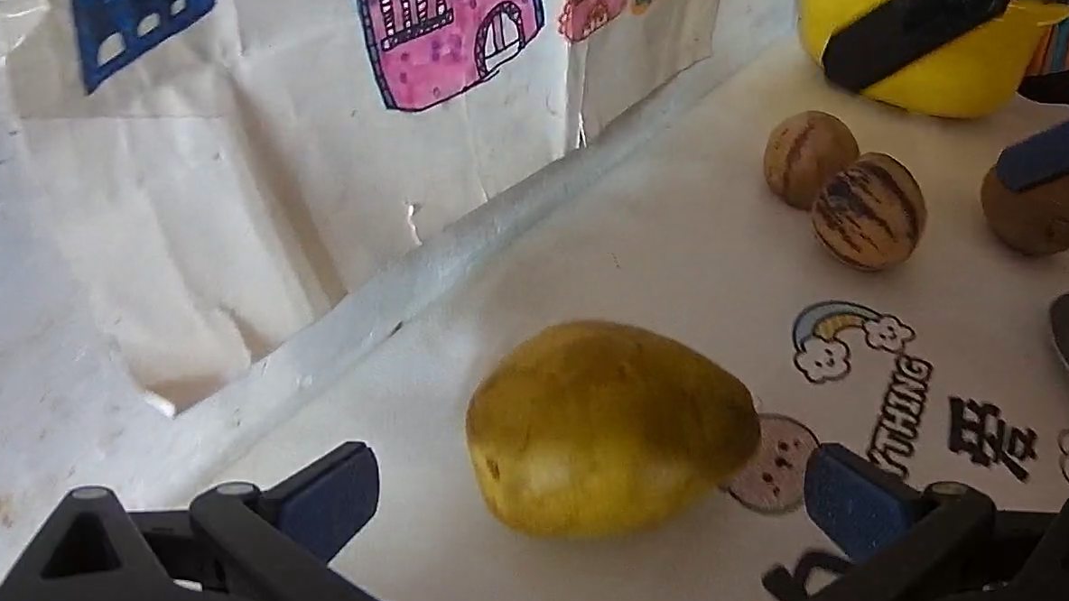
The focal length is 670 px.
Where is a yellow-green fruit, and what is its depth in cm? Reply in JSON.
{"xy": [602, 428], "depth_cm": 13.8}
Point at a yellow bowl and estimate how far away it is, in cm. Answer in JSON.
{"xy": [969, 78], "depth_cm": 36.2}
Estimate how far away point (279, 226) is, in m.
0.151
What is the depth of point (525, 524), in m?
0.145
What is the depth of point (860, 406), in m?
0.208
